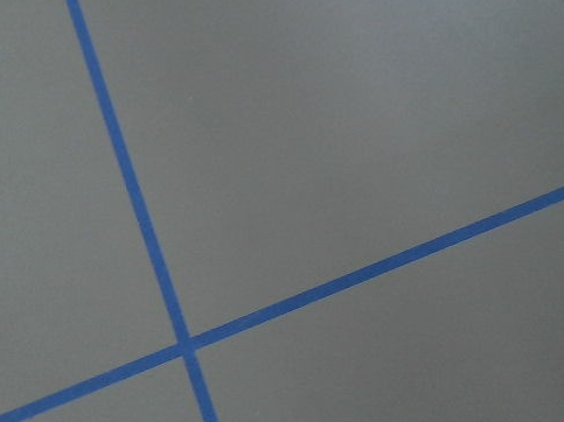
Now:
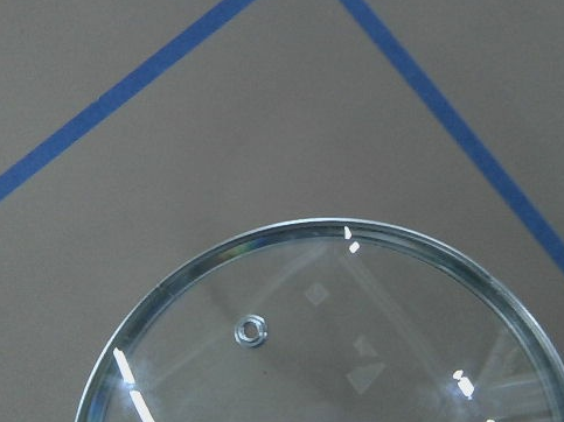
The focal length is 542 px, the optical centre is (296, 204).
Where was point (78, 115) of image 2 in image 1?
[488, 217]
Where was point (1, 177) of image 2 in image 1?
[432, 240]
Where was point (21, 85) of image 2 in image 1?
[458, 189]
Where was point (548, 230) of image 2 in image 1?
out of view
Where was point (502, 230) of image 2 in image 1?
out of view
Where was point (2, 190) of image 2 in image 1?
[431, 248]
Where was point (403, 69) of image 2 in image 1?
out of view
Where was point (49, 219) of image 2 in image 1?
[455, 275]
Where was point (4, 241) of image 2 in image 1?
[423, 280]
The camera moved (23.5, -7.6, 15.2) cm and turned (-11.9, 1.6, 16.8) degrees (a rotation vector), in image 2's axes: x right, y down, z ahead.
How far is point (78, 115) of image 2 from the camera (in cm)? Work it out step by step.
Match in image 1: (488, 217)
Lens distortion: small
With the camera's turn undone = (488, 217) rotated by (11.9, -1.6, -16.8) degrees = (455, 50)
Parallax in x = 455 − 78 = 377 px
Pixels from centre = 455 − 296 = 159 px
Depth = (focal length × move right − pixels from centre × move ahead) ÷ parallax = (542 × 23.5 − 159 × 15.2) ÷ 377 = (12737 − 2416.8) ÷ 377 = 10320.2 ÷ 377 = 27.4 cm
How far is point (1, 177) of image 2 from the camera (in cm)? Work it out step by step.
Match in image 1: (432, 240)
Lens distortion: small
With the camera's turn undone = (432, 240) rotated by (11.9, -1.6, -16.8) degrees = (406, 89)
Parallax in x = 406 − 1 = 405 px
Pixels from centre = 406 − 296 = 110 px
Depth = (focal length × move right − pixels from centre × move ahead) ÷ parallax = (542 × 23.5 − 110 × 15.2) ÷ 405 = (12737 − 1672) ÷ 405 = 11065 ÷ 405 = 27.3 cm
